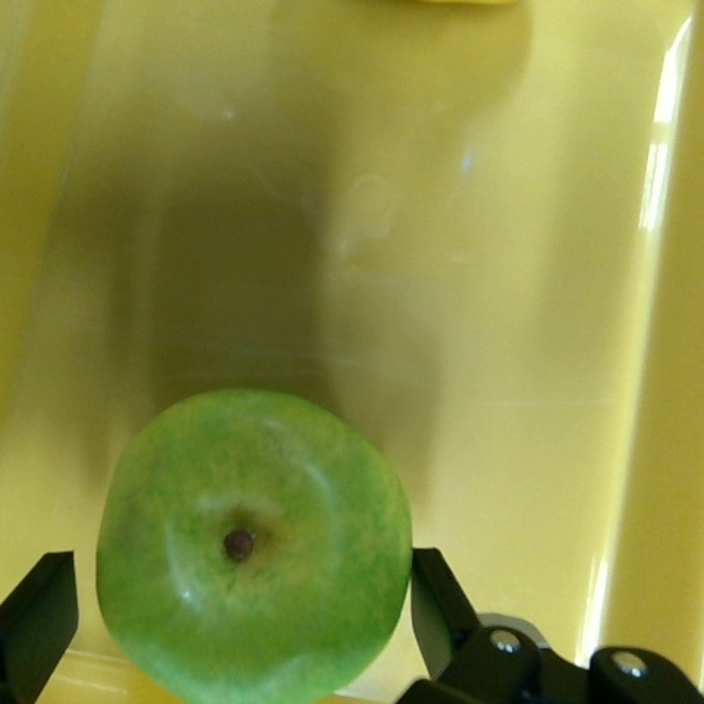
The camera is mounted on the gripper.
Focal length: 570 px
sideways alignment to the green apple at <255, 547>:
right by 0.5 centimetres
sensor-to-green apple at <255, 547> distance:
12.9 centimetres
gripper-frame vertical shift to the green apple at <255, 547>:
up by 2.0 centimetres
